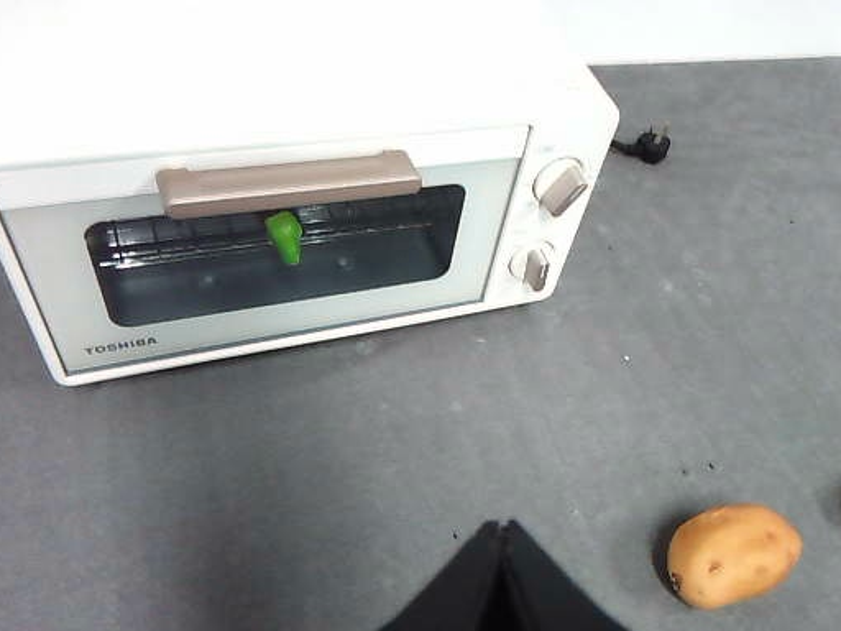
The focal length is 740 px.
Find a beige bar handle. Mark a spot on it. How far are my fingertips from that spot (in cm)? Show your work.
Where the fingertips would meet: at (506, 574), depth ≈ 12.3 cm
Beige bar handle: at (194, 193), depth ≈ 37.4 cm
Forward = object depth - fingertip depth = 37.4 - 12.3 = 25.1 cm
Right of the fingertips ≈ -15.4 cm
Down from the fingertips ≈ -13.1 cm
Straight-line distance = sqrt(forward^2 + right^2 + down^2) = sqrt(25.1^2 + (-15.4)^2 + (-13.1)^2) = 32.2 cm
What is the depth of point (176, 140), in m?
0.376
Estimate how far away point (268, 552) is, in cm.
47.4
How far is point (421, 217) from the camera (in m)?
0.494
